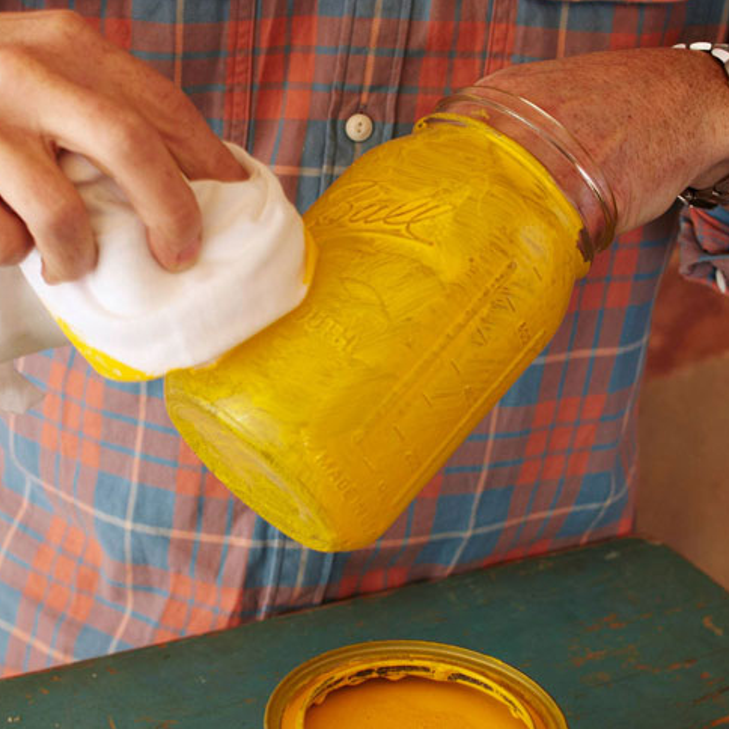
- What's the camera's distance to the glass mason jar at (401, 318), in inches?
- 21.9 in
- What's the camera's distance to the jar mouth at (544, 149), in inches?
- 23.8 in
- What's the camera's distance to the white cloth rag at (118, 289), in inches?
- 21.2 in
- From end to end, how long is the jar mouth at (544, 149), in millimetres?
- 73 mm
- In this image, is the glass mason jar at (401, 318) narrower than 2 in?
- No
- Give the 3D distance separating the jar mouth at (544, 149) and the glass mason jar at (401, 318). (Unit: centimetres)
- 9.7 cm
